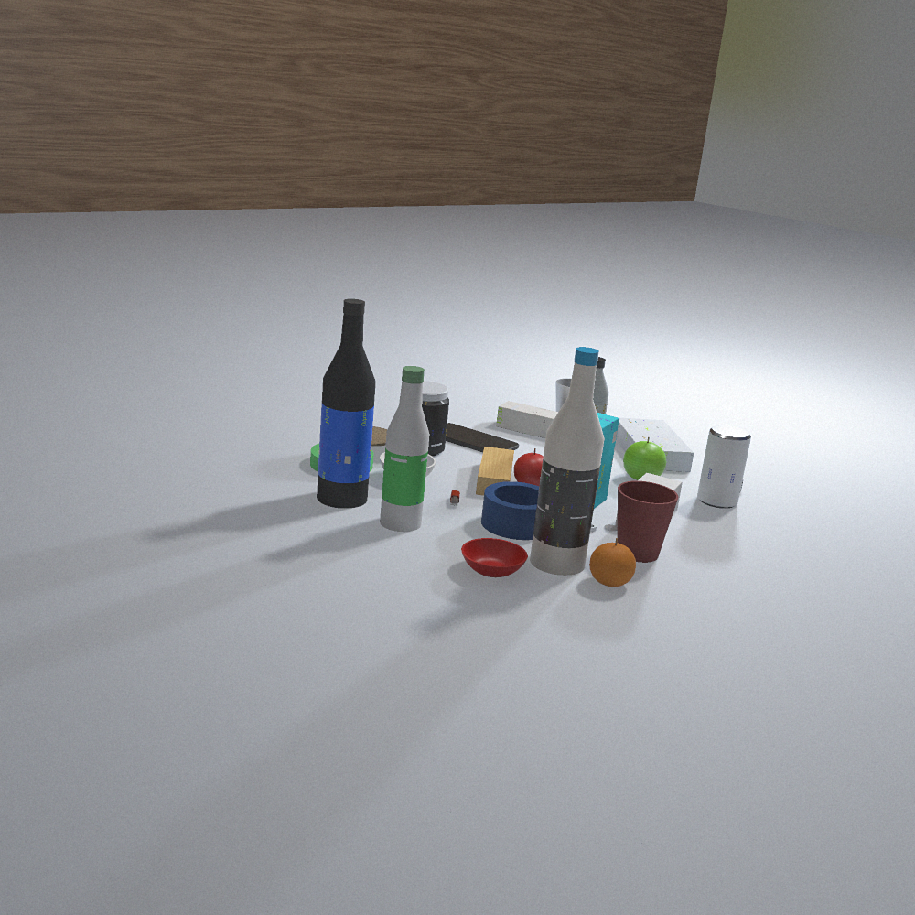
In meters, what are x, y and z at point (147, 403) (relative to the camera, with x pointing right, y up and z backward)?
(-0.562, 0.099, -1.920)

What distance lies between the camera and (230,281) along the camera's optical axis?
2984mm

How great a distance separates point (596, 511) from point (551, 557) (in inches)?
9.80

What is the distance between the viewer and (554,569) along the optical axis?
141.3 cm

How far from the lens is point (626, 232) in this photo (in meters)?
4.800

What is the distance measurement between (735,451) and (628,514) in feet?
0.993

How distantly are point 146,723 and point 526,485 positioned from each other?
2.369 feet

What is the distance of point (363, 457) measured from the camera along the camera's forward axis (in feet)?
5.060

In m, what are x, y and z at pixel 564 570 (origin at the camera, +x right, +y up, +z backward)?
(0.142, -0.151, -1.413)

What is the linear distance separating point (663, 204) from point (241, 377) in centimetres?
454.8

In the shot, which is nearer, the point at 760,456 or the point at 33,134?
the point at 760,456

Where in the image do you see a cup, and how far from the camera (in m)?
(644, 518), 1.444 m

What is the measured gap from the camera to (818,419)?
2237mm

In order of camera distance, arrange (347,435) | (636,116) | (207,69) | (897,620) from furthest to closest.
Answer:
(636,116), (207,69), (347,435), (897,620)

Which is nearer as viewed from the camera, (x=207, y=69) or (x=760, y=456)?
(x=760, y=456)

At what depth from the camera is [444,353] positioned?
2455 mm

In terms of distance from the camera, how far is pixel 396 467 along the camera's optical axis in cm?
146.5

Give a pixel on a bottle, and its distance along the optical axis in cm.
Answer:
[347, 417], 150.6 cm

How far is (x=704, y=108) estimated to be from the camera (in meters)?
6.304
